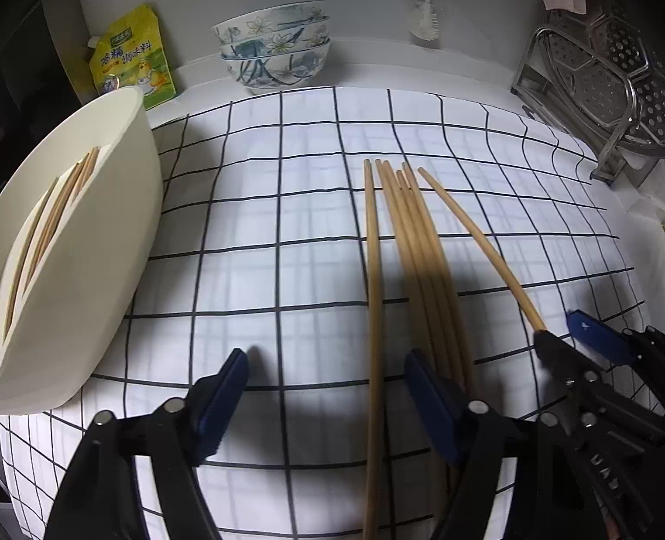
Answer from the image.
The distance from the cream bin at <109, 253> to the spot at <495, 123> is 12.3 inches.
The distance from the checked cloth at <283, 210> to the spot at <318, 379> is 4.0 inches.
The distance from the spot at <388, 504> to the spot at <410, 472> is 0.8 inches.
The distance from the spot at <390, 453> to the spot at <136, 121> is 8.4 inches.
